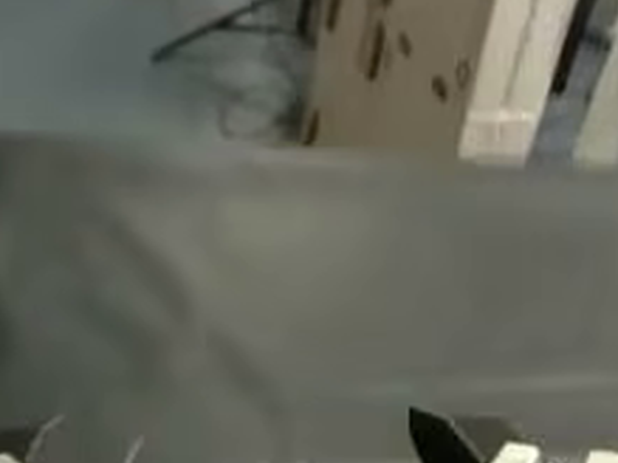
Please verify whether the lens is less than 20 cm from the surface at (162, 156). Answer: No
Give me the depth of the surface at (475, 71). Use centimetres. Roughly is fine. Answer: 127 cm
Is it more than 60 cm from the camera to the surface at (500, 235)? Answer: No
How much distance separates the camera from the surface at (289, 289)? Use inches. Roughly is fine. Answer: 15 in
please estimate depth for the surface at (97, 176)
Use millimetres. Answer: 412 mm
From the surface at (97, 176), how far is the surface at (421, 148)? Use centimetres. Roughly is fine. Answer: 107 cm
